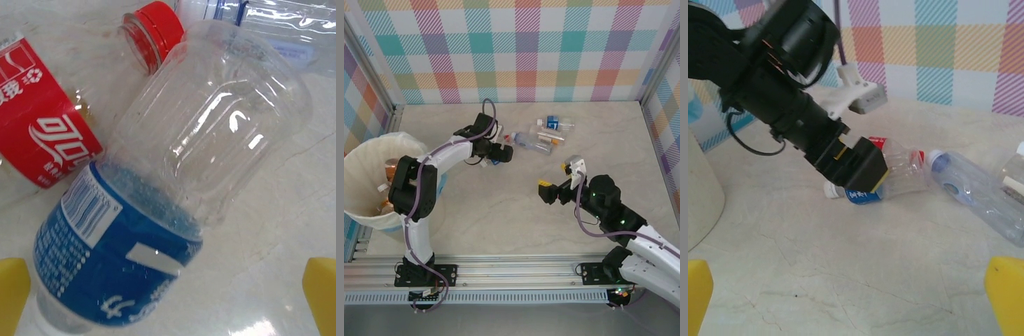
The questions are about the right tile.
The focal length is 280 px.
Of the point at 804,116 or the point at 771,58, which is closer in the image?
the point at 771,58

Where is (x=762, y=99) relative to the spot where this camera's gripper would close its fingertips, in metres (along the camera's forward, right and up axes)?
(0.176, -0.090, 0.103)

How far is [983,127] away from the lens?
0.545m

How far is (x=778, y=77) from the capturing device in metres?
0.271

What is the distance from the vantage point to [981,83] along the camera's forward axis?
1.892 ft

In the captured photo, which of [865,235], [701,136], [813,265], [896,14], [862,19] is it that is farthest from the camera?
[701,136]

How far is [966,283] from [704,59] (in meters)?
0.354

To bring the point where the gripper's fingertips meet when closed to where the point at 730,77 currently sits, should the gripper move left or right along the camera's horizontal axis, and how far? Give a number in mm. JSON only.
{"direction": "left", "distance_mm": 111}

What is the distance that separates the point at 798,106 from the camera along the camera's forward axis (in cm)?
28.9

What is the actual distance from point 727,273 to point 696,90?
1.688 feet

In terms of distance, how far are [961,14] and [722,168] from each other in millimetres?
578

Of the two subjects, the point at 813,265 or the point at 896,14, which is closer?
the point at 813,265

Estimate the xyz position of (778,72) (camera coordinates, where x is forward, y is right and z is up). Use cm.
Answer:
(27.2, -7.8, 9.6)

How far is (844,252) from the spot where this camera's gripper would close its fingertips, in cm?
29.9

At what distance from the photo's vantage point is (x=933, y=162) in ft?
1.425

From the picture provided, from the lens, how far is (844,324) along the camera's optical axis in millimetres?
306

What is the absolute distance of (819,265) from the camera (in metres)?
0.371

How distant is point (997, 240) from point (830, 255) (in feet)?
0.720

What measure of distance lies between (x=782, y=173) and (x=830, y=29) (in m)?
0.336

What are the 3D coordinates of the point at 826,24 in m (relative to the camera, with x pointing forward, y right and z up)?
(0.258, -0.028, 0.135)

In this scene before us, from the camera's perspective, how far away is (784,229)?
43.0 centimetres

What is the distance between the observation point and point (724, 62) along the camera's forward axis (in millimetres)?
234

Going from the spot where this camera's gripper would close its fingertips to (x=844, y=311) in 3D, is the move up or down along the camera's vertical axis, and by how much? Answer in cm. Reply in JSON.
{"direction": "down", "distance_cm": 13.2}

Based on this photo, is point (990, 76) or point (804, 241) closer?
point (804, 241)

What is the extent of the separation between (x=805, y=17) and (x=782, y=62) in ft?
0.147

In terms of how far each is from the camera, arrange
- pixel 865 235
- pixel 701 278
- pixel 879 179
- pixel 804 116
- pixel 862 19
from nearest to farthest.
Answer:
pixel 701 278 → pixel 804 116 → pixel 879 179 → pixel 865 235 → pixel 862 19

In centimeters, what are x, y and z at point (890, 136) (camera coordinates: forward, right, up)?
(57.9, 7.2, 6.6)
